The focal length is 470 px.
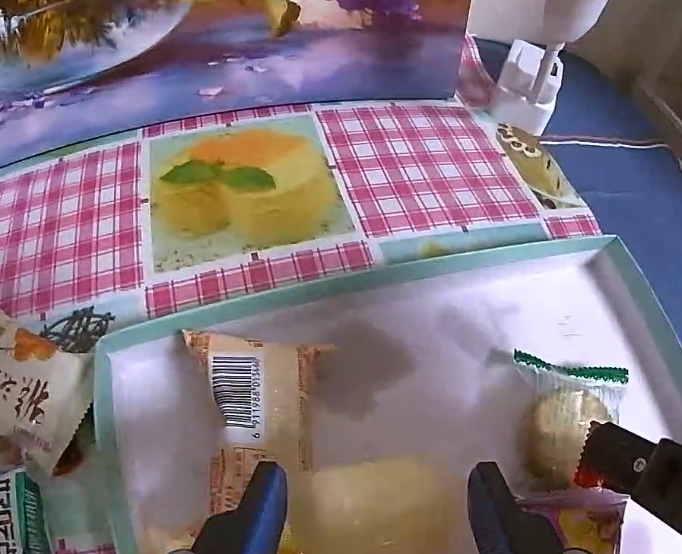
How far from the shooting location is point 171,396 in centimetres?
20.2

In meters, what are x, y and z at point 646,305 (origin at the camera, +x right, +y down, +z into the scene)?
(0.184, 0.010, 0.239)

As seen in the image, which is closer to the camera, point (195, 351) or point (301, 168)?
point (195, 351)

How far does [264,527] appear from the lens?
8.4 centimetres

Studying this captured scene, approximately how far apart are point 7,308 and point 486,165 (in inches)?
12.76

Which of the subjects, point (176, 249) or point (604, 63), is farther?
point (604, 63)

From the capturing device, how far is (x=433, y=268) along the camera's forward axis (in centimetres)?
23.3

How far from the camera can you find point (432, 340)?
23.3 cm

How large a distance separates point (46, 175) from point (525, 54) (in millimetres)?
369

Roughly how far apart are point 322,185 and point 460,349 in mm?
131

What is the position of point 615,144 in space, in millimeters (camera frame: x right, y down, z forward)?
(250, -135, 371)

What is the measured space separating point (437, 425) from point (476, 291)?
0.270ft

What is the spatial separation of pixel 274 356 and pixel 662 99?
1.902 ft

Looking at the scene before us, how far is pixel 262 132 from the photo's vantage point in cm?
31.1

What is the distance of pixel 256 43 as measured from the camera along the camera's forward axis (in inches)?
11.46

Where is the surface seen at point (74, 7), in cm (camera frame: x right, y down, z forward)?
(-17.3, -18.3, 23.1)

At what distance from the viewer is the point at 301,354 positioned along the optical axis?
0.611ft

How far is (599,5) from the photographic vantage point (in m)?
0.191

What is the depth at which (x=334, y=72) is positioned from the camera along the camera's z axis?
12.59 inches

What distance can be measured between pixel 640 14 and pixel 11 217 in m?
0.658

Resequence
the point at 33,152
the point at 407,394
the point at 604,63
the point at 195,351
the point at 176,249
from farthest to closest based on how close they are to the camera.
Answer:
the point at 604,63 → the point at 33,152 → the point at 176,249 → the point at 407,394 → the point at 195,351

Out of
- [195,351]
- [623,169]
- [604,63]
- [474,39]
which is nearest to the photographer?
[195,351]

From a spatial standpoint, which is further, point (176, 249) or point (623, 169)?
point (623, 169)
